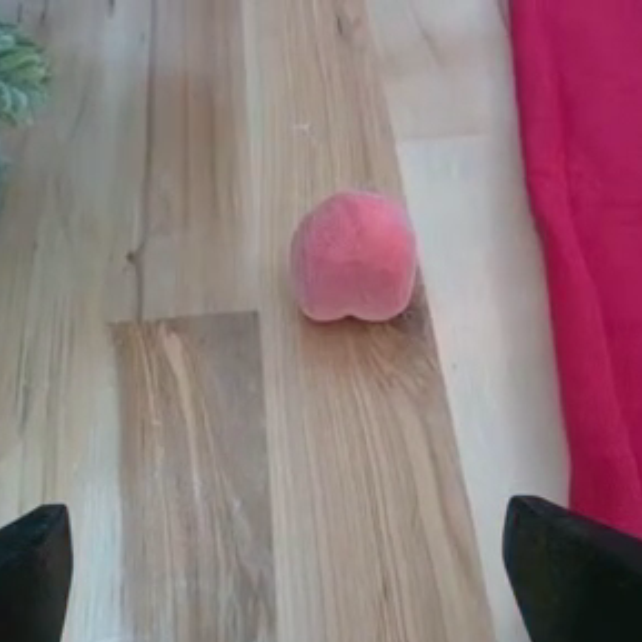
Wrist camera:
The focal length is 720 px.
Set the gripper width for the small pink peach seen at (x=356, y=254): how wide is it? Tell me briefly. It's about 3.1 cm across.
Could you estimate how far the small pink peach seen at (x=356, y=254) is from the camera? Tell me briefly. I'd estimate 17.1 cm.
